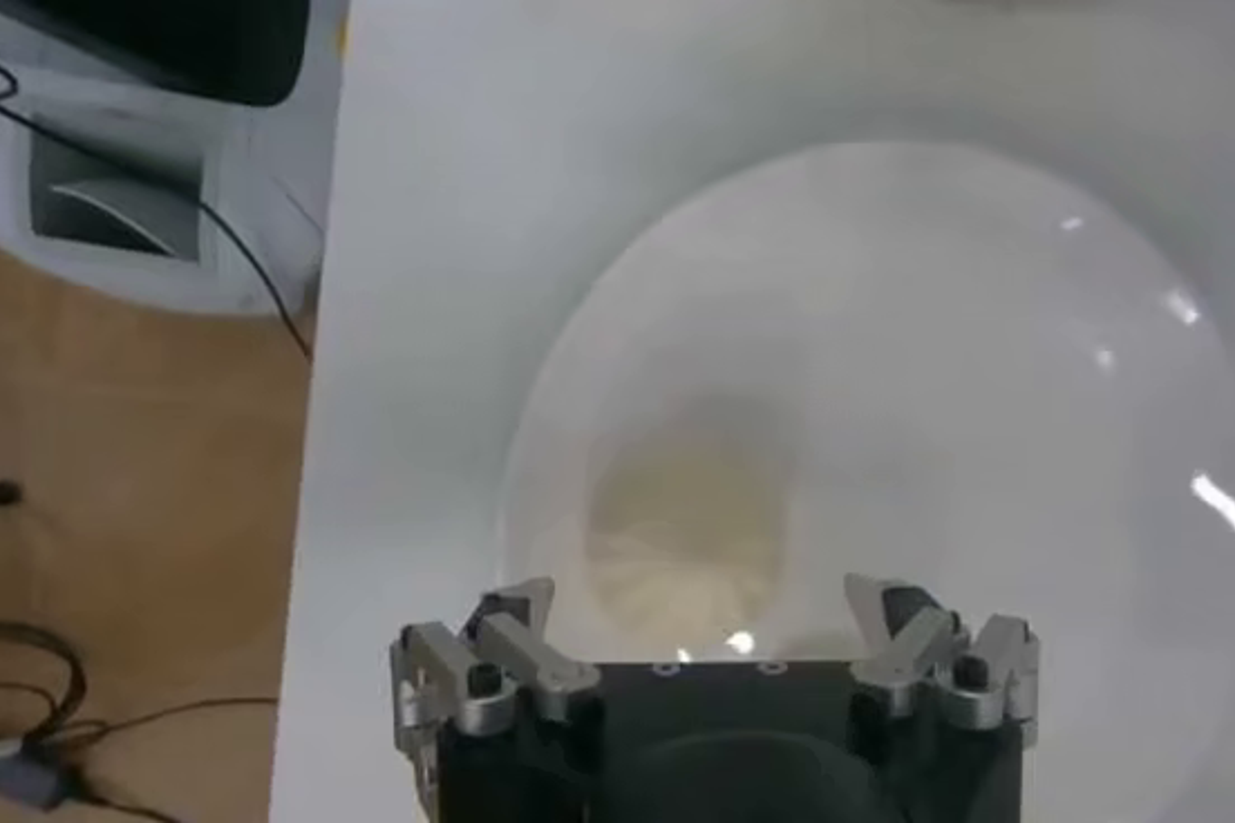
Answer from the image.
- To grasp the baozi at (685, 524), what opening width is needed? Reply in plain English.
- Roughly 7.8 centimeters.
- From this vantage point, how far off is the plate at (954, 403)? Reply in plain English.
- Its depth is about 30.6 centimeters.
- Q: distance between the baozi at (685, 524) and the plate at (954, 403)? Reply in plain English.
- 12.2 centimeters or so.
